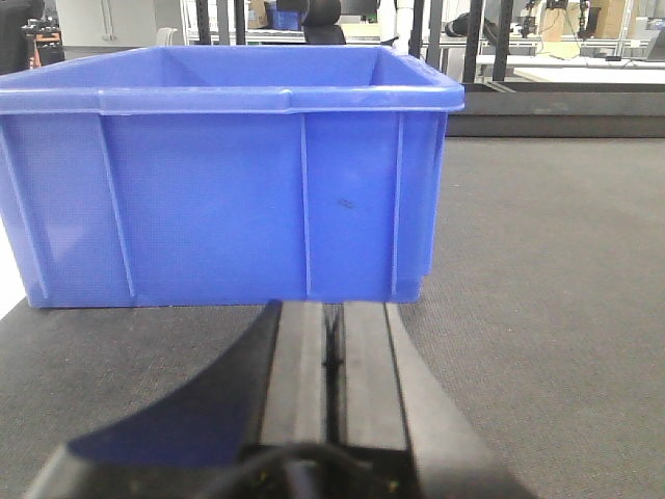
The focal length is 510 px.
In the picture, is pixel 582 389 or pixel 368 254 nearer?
pixel 582 389

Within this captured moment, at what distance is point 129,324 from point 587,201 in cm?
55.2

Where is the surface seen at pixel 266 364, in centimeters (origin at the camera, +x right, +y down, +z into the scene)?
(-0.9, 2.4, 8.9)

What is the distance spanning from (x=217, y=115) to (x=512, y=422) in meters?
0.260

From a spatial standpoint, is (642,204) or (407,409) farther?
(642,204)

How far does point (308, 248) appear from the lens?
387mm

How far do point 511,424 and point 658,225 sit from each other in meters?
0.410

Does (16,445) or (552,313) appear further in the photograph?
(552,313)

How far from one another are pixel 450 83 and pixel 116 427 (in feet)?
1.054

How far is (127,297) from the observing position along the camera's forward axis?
1.335 ft

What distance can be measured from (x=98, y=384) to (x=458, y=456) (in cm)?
30.8

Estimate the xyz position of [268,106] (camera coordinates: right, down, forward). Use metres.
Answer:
(-0.033, -0.076, 0.325)

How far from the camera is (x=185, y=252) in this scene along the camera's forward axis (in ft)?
1.276

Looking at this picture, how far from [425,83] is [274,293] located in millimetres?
197

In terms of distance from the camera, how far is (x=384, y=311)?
108mm

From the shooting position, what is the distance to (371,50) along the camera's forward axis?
28.22 inches

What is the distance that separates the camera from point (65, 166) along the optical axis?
357 mm

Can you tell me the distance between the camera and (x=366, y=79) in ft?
2.424

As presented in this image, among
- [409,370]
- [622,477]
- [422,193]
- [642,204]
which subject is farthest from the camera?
[642,204]

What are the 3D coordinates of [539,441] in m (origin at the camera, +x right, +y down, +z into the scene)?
(0.119, 0.116, 0.279)

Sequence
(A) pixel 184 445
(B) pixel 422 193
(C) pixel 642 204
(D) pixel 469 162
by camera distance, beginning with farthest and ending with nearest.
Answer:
(D) pixel 469 162, (C) pixel 642 204, (B) pixel 422 193, (A) pixel 184 445

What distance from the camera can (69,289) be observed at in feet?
1.323

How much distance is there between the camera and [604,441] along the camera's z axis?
0.919 ft
